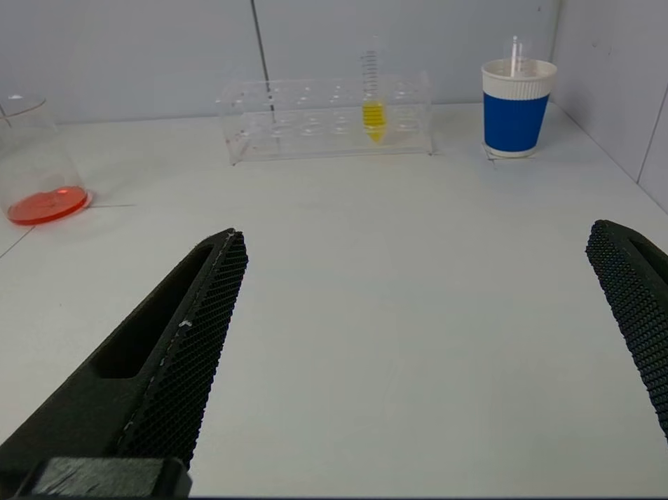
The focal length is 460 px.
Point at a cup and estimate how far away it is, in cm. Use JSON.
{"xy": [516, 86], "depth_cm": 45.6}
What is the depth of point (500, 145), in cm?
50.5
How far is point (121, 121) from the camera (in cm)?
67.6
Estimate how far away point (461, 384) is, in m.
0.27
